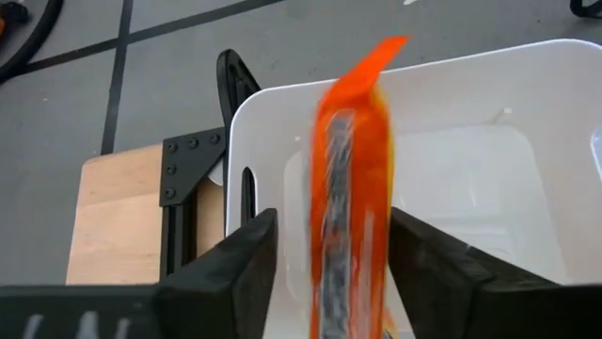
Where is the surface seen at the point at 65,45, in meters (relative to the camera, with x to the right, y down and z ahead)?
(-1.318, -0.701, 1.667)

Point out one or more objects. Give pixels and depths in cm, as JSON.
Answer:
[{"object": "orange-red noodle packet", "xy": [350, 179], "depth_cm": 9.5}]

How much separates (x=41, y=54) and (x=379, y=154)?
7.515 ft

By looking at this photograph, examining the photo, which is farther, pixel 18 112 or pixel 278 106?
pixel 18 112

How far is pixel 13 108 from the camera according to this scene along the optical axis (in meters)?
1.559

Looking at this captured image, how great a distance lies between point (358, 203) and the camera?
96 millimetres

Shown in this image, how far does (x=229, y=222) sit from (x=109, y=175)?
0.681ft

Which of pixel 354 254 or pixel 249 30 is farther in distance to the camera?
pixel 249 30

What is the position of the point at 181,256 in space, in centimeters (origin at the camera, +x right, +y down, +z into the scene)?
(-9.8, 6.7, 24.3)

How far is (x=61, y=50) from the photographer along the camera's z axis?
1659 millimetres

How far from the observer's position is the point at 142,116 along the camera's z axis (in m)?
1.264

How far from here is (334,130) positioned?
0.311 feet

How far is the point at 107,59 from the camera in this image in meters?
1.461

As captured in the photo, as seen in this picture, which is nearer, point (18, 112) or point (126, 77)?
point (126, 77)

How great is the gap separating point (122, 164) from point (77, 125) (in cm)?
135.6

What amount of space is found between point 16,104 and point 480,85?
7.039 ft

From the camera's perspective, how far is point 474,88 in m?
0.177

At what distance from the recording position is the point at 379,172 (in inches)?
3.75
